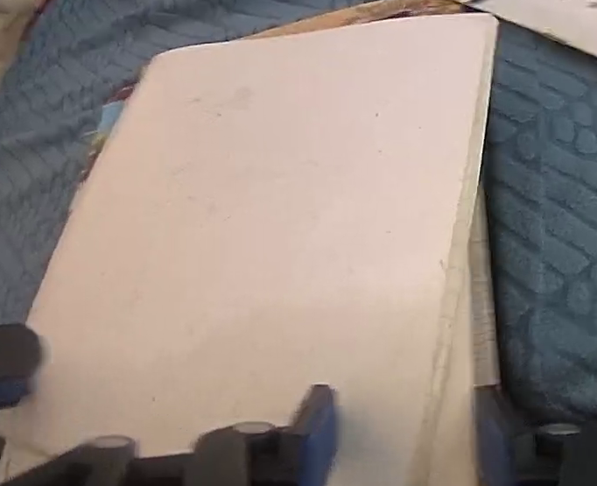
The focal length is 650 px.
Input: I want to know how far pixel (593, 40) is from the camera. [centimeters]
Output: Estimated at 24.0 cm.
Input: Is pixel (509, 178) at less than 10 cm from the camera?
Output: no
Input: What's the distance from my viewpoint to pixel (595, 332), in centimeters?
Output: 17.5 cm from the camera.
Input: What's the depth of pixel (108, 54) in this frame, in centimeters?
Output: Roughly 38.9 cm.
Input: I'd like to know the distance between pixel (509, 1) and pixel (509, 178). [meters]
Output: Roughly 0.103 m.
